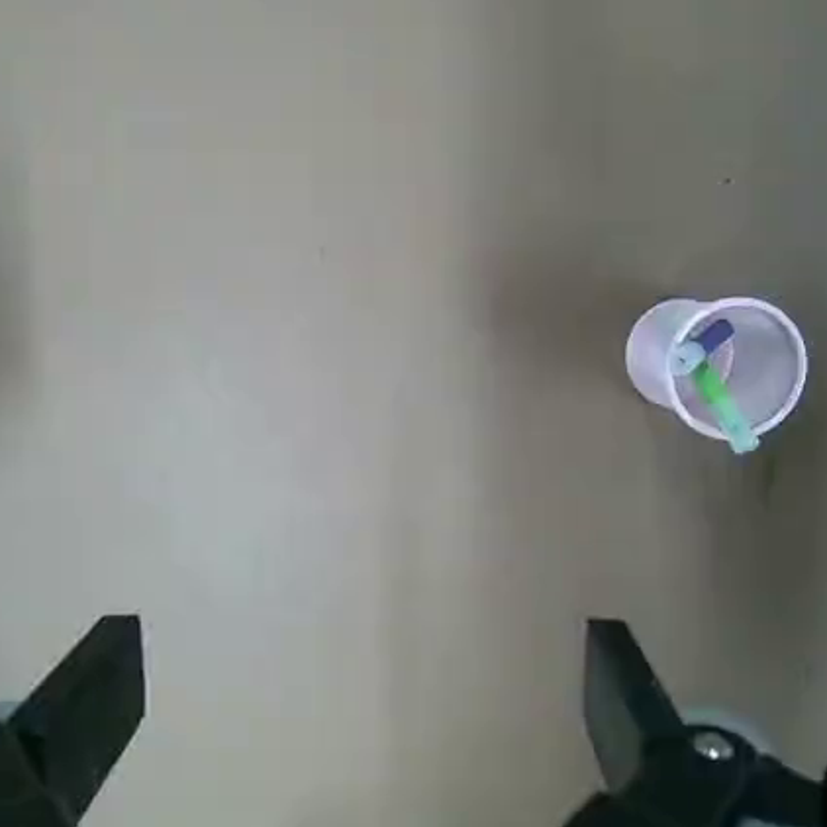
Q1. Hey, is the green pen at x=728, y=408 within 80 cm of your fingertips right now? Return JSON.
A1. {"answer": true}

